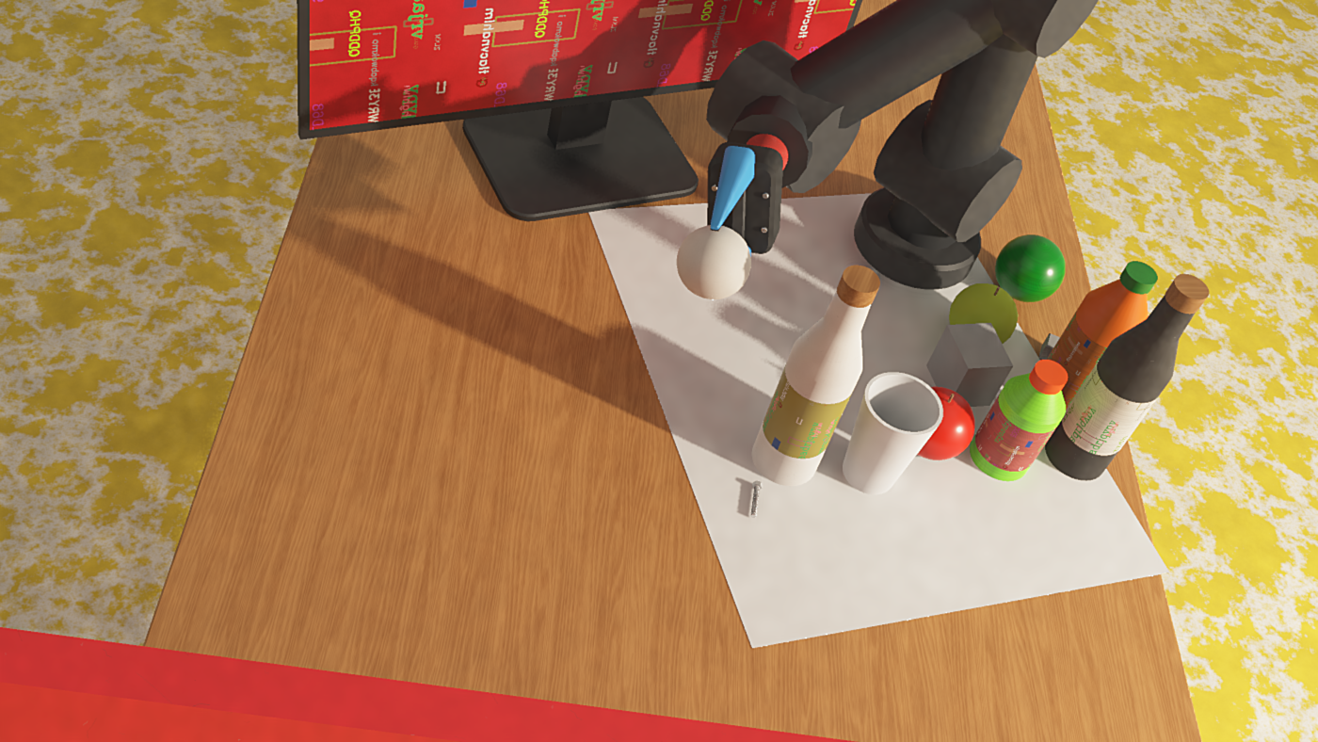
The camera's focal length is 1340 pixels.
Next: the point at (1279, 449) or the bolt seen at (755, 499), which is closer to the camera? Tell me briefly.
Closer: the bolt seen at (755, 499)

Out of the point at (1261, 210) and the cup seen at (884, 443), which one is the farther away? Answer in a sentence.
The farther one is the point at (1261, 210).

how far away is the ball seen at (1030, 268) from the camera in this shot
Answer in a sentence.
The camera is 1.4 m from the ball seen at (1030, 268).

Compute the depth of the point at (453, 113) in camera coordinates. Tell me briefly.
Close to 1.3 m.

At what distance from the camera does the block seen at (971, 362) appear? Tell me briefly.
Close to 1.3 m.

